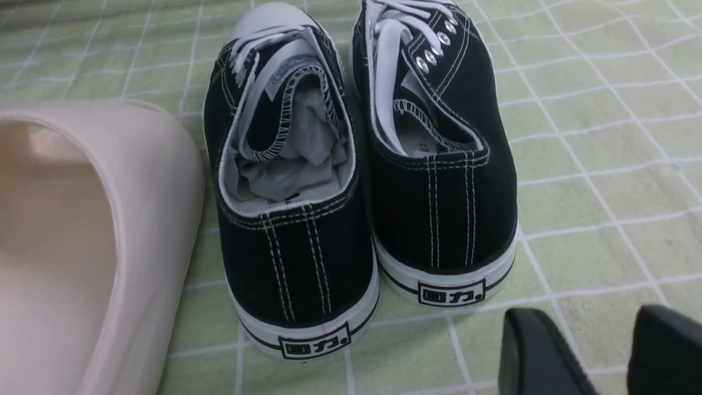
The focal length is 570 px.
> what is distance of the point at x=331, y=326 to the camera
approx. 10.0 in
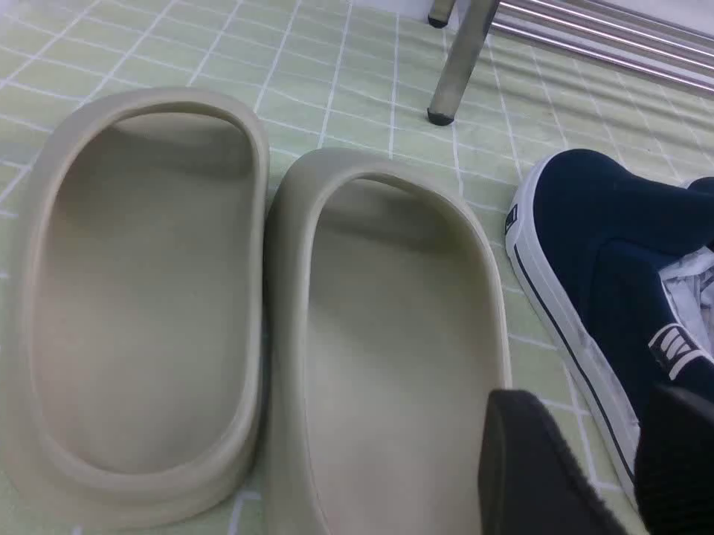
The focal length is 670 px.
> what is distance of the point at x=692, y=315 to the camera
approx. 12.3 in
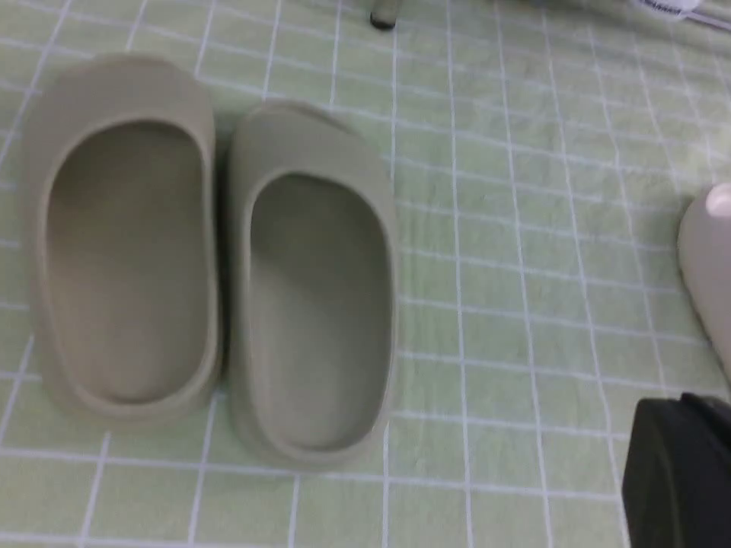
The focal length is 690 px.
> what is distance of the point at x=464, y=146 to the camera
approx. 20.6 in
